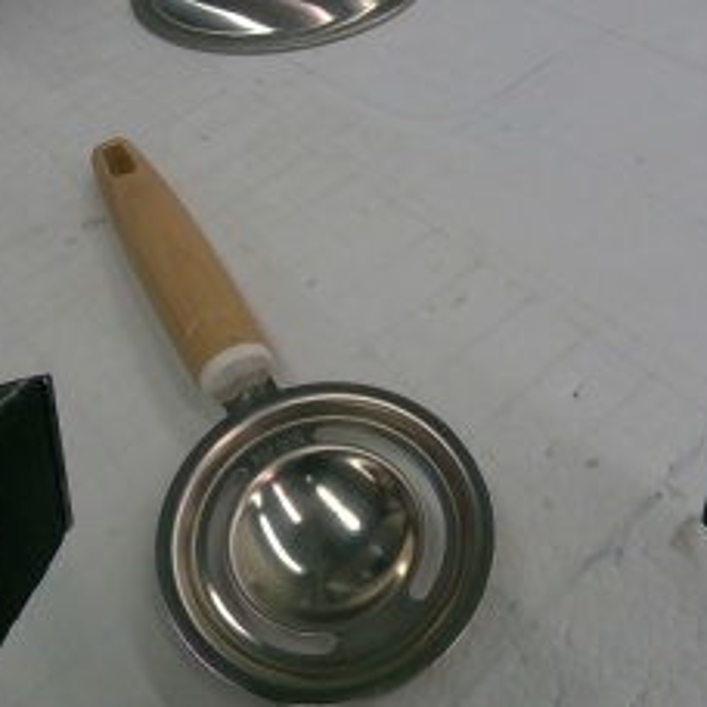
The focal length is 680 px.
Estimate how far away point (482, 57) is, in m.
0.269
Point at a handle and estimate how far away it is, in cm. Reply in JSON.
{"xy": [209, 324], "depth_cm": 17.3}
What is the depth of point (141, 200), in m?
0.210
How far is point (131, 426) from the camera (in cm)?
18.1
